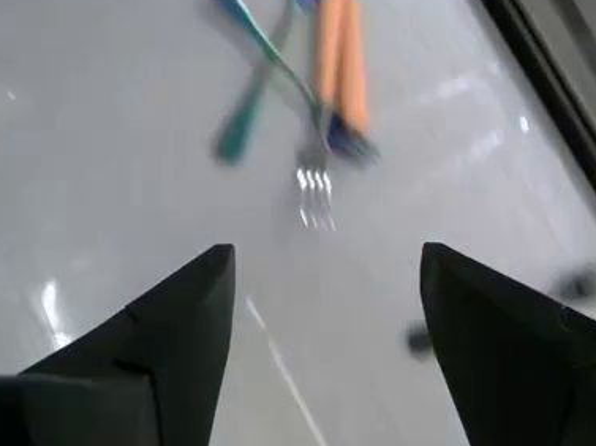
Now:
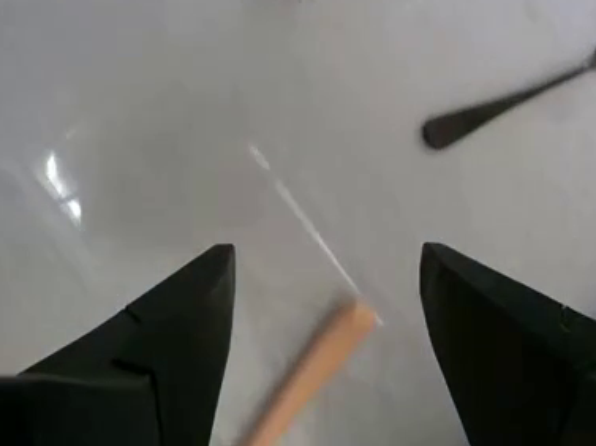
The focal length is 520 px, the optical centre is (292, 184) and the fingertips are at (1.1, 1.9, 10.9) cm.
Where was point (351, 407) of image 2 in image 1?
out of view
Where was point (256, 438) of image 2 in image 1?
out of view
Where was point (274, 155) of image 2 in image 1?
[273, 318]
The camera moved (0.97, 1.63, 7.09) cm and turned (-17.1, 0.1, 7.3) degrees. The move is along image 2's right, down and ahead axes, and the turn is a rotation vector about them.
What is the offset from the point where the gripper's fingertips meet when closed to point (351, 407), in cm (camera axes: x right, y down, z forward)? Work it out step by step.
Match in image 1: out of view, so can't triangulate
Depth ~ 31.0 cm
Right of the camera = (x - centre x) * depth / focal length = (351 - 292) * 31.0 / 520 = 3.5 cm
Down from the camera = (y - centre y) * depth / focal length = (407 - 184) * 31.0 / 520 = 13.3 cm
Offset = (right, down, depth) - fingertips = (3.5, 13.3, 31.0) - (1.1, 1.9, 10.9) = (2.4, 11.4, 20.1) cm
Would closing now pinch that exact spot? no
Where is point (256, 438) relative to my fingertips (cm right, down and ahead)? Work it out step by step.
Match in image 1: out of view, so can't triangulate
Depth ~ 29.7 cm
Right of the camera ~ -2.0 cm
Down from the camera ~ 14.7 cm
Offset = (right, down, depth) - fingertips = (-2.0, 14.7, 29.7) - (1.1, 1.9, 10.9) = (-3.1, 12.8, 18.8) cm
Would closing now pinch that exact spot? no
